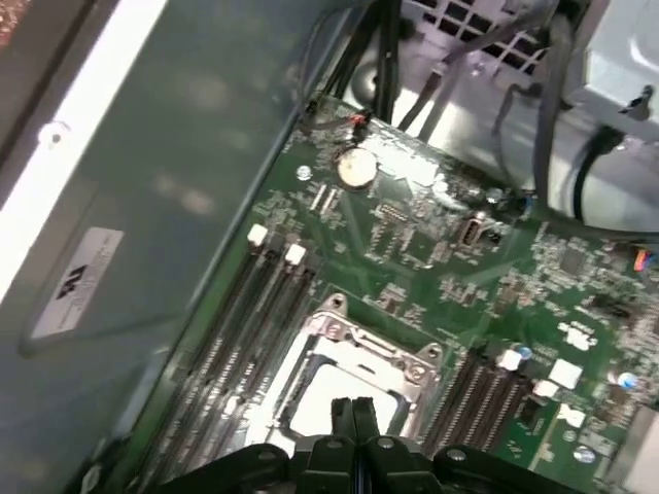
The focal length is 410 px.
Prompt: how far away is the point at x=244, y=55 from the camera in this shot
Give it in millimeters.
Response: That's 125 mm.

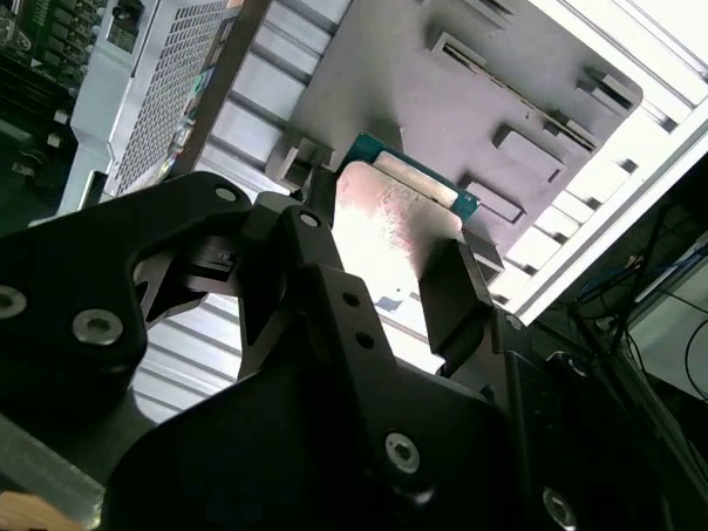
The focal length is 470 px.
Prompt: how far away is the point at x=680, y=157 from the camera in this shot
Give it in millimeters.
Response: That's 368 mm.

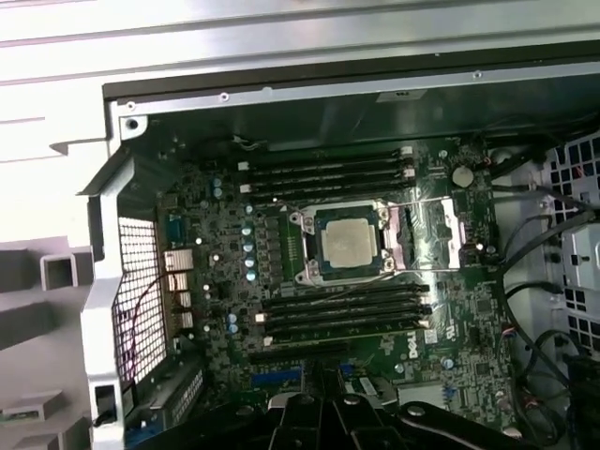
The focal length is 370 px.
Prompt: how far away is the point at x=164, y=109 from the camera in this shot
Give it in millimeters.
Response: That's 197 mm.

